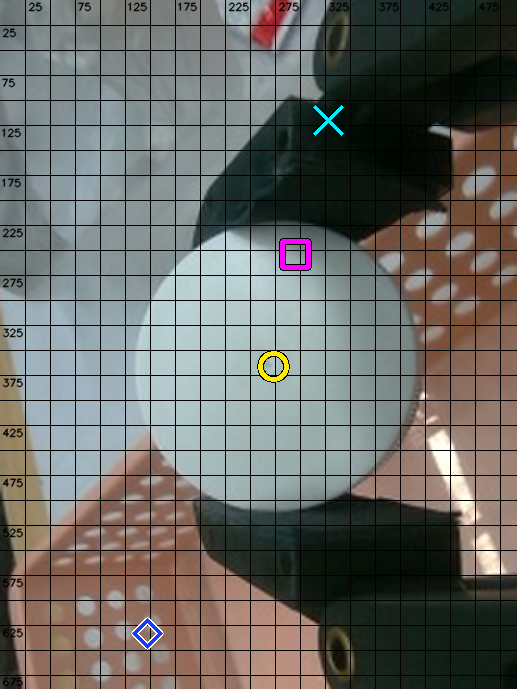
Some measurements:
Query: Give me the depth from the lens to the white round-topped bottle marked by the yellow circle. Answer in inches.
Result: About 3.0 in
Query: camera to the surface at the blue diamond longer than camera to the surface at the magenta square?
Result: Yes
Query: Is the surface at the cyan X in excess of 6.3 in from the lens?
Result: No
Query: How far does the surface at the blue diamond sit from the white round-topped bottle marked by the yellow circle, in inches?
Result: About 9.5 in
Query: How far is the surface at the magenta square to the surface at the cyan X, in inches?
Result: About 0.7 in
